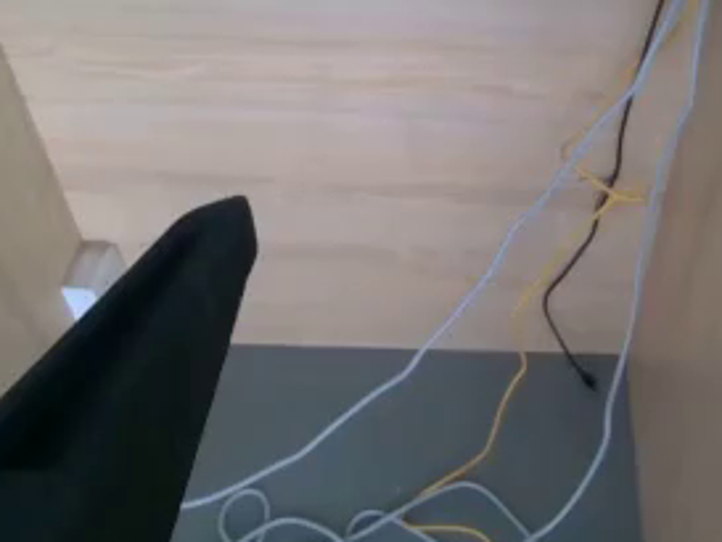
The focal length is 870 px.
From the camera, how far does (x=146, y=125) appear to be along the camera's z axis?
1040 mm

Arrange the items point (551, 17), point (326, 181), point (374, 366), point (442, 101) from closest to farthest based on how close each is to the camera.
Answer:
point (551, 17) < point (442, 101) < point (326, 181) < point (374, 366)

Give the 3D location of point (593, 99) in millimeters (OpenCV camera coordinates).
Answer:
(249, -183, 916)

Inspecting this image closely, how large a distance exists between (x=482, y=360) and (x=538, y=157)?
346 mm

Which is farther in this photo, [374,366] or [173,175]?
[374,366]

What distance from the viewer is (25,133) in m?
1.037

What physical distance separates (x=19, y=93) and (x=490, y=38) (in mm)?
506

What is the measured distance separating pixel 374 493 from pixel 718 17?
2.277ft

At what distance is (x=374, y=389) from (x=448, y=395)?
0.331 ft

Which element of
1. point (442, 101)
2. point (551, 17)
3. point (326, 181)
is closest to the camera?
point (551, 17)

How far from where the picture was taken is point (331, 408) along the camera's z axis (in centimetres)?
120.8

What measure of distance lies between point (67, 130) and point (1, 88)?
90 millimetres

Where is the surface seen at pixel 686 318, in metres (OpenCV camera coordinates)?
(0.334, 0.050, 0.866)

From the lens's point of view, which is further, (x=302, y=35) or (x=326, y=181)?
(x=326, y=181)

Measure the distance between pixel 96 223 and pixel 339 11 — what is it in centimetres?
44.7

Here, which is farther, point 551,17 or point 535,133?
point 535,133

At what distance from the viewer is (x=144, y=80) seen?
99.7cm

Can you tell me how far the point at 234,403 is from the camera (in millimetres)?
1247

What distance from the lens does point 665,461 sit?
930 mm

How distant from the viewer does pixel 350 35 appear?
3.002 feet

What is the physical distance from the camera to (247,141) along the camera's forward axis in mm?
1036

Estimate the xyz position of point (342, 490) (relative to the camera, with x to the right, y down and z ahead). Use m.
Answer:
(-0.016, 0.275, 1.133)

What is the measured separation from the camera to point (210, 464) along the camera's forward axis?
1.202 metres
